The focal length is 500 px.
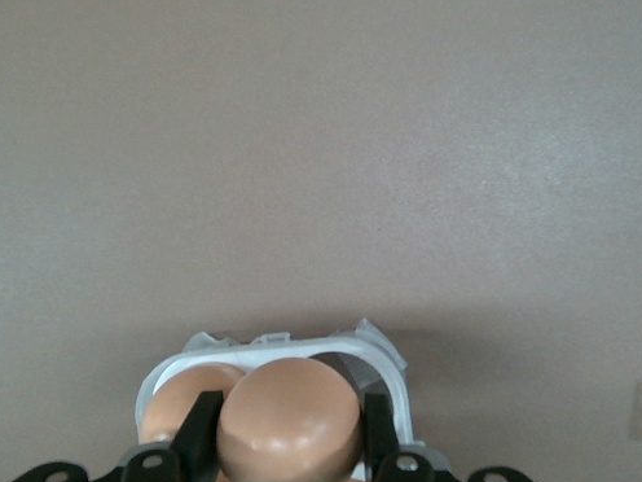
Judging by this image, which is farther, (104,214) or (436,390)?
(104,214)

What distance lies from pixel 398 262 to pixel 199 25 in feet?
0.467

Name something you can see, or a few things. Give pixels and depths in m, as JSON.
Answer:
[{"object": "egg", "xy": [287, 429], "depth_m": 0.127}]

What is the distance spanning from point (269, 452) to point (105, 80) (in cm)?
19.6

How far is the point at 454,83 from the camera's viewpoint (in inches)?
8.25

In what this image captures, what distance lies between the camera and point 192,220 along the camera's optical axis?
0.756 ft

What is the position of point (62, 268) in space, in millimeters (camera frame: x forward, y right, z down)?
(243, -125, 13)

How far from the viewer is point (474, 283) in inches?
8.09

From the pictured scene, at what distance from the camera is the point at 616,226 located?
0.195 meters

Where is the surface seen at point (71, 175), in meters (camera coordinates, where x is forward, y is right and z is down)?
(0.243, -0.121, -0.032)

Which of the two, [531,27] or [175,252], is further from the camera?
[175,252]

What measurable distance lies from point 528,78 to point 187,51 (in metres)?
0.153

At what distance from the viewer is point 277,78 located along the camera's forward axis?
0.225m

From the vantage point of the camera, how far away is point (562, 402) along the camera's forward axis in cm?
19.7

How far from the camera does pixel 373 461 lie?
0.121m

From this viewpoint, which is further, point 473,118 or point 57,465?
point 473,118

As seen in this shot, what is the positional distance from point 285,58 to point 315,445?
6.52 inches

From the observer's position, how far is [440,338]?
0.680 ft
